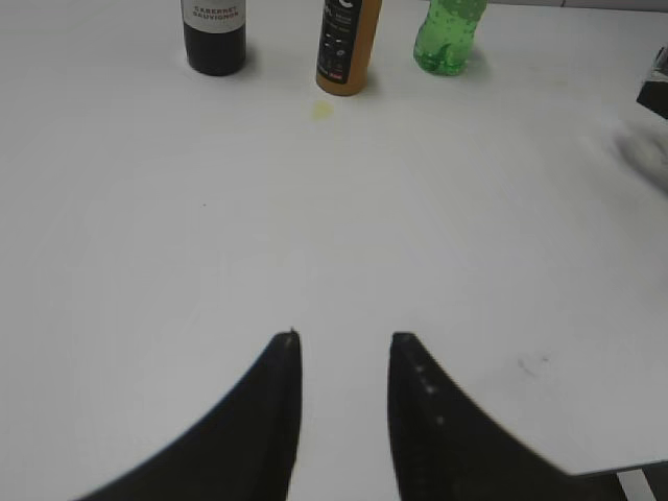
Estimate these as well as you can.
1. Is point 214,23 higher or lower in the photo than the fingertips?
higher
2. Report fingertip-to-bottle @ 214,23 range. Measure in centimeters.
43.7
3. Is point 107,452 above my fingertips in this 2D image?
no
